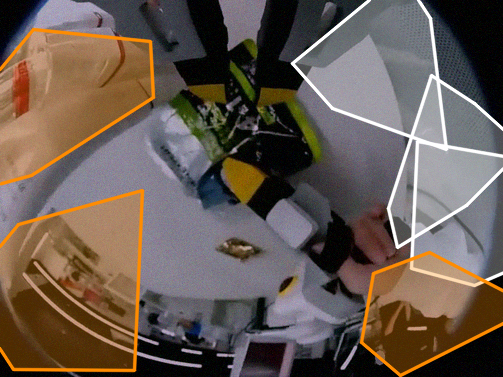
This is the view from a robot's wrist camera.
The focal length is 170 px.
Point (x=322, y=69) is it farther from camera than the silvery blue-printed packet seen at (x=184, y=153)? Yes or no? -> no
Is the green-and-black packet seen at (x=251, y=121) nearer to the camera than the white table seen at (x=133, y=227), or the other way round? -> green-and-black packet
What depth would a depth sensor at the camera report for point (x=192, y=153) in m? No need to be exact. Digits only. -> 0.16
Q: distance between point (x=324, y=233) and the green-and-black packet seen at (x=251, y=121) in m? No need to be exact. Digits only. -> 0.10
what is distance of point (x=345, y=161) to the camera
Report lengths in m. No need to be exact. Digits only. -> 0.15
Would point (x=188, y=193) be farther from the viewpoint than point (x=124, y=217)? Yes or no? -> no
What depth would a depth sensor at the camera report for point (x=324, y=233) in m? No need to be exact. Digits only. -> 0.10
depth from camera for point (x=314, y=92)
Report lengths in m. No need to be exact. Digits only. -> 0.12
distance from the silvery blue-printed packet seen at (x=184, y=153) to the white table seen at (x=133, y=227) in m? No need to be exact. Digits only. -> 0.24
